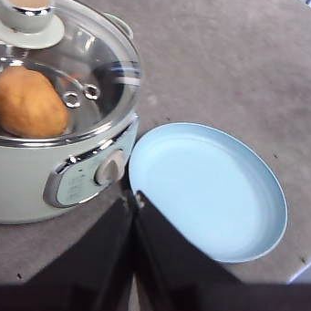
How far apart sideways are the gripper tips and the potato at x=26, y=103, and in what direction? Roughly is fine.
Left by 10 cm
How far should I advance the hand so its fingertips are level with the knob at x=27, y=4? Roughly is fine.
25 cm
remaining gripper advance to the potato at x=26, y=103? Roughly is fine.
26 cm
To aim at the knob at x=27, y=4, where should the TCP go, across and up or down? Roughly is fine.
Left by 9 cm; up by 4 cm
